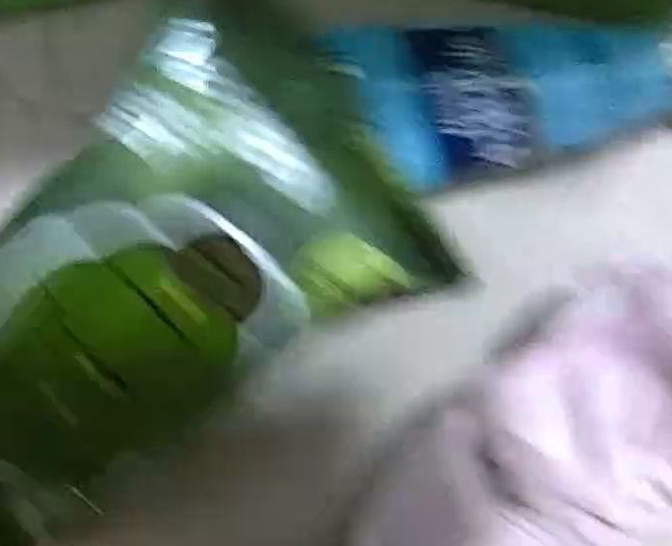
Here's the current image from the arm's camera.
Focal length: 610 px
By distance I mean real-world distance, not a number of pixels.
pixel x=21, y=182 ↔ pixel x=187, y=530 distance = 10.3 centimetres
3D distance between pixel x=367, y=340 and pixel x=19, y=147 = 10.5 centimetres
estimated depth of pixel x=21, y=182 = 14.6 centimetres
